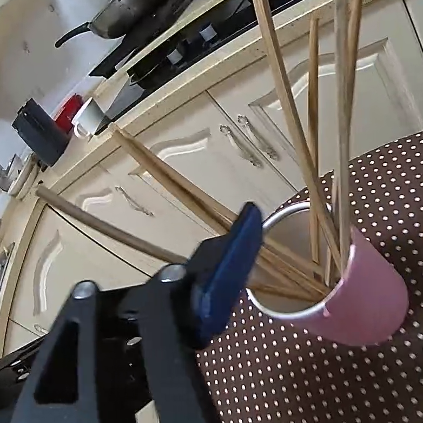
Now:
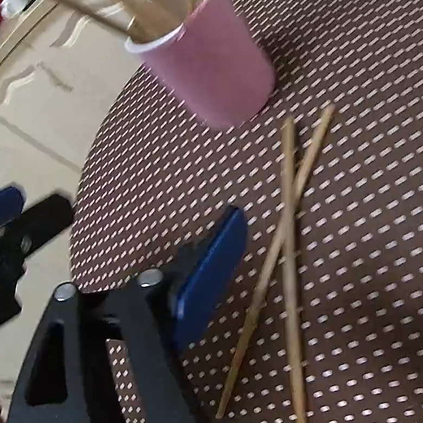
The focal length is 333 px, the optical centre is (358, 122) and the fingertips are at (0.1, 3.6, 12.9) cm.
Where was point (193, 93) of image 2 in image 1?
[331, 335]
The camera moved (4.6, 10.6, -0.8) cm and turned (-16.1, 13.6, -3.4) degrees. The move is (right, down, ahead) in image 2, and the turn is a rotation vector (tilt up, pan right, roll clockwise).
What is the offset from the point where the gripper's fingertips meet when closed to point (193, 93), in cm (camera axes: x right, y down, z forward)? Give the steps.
Match in image 1: (331, 335)
Lens distortion: too large to triangulate
Depth by eye ≈ 22.0 cm
Right of the camera ≈ -12.0 cm
Down from the camera ≈ -2.1 cm
From the fingertips = (right, down, depth) - fingertips = (-12.0, -2.1, 22.0) - (0.1, 3.6, 12.9) = (-12.1, -5.7, 9.1) cm
If I closed now, would that point be between the fingertips? no
